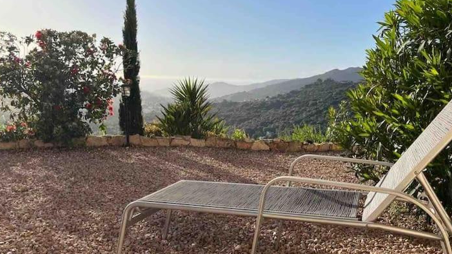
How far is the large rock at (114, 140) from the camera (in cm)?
716.8
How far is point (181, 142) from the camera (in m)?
7.211
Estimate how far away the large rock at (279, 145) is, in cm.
710.9
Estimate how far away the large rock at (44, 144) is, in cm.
663.7
